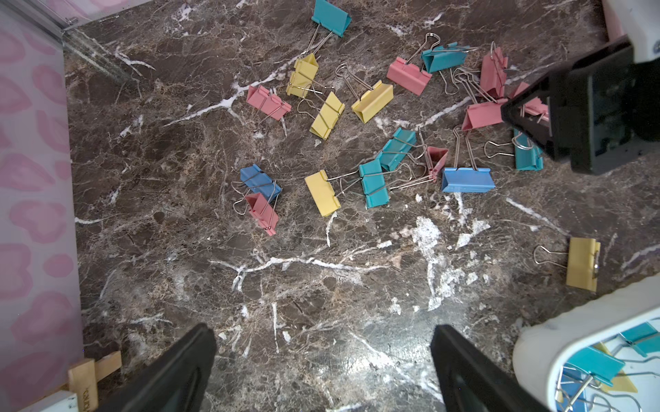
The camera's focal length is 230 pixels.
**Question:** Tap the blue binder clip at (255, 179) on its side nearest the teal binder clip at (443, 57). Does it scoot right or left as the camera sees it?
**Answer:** Left.

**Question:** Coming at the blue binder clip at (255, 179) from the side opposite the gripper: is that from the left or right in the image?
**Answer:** Left.

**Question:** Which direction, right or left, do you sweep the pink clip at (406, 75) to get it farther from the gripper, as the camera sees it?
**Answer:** Right.

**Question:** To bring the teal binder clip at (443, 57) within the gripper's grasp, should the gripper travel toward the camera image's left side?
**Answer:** No.

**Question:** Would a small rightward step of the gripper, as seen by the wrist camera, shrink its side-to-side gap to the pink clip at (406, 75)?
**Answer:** Yes.

